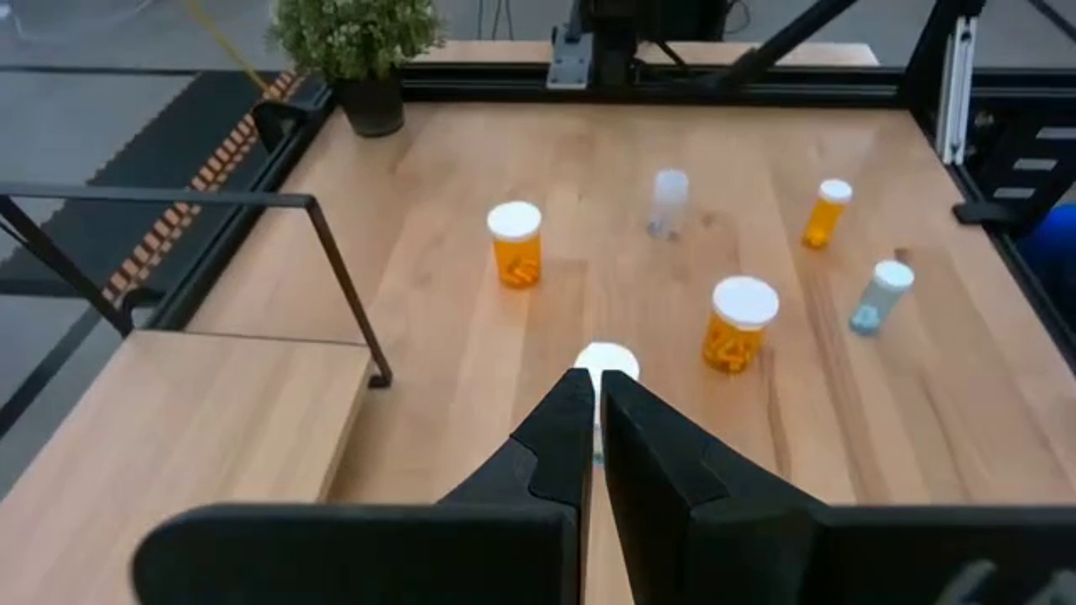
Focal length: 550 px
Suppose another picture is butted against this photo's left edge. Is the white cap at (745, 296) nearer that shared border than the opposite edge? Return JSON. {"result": "no"}
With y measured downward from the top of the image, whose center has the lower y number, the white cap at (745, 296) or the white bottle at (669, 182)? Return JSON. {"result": "the white bottle"}
